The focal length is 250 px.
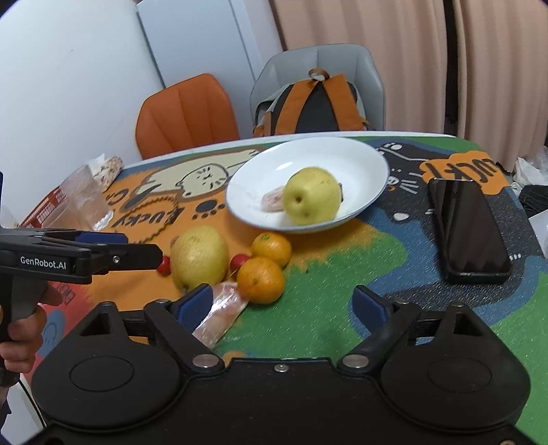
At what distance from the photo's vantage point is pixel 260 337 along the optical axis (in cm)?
21.0

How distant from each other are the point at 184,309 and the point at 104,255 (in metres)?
0.08

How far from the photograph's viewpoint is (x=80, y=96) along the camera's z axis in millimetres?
685

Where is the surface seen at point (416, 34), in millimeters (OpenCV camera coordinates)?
(749, -1057, 955)

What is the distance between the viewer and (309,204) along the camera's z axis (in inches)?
9.49

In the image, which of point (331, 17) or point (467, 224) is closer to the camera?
point (467, 224)

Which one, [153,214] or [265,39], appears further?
[265,39]

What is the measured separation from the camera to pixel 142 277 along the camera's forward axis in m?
0.30

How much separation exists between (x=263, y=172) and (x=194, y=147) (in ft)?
2.94

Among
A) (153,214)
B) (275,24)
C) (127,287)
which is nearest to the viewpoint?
(127,287)

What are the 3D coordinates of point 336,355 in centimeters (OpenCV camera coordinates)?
(4.4, 10.3, 18.2)

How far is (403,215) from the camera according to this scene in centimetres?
27.5

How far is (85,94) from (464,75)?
1892 mm

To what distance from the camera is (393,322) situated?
0.248 ft

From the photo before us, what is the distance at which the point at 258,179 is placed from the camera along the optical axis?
1.198 feet

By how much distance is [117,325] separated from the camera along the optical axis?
0.07 meters

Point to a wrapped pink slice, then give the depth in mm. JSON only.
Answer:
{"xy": [221, 317], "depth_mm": 218}

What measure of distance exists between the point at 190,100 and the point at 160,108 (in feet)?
0.52
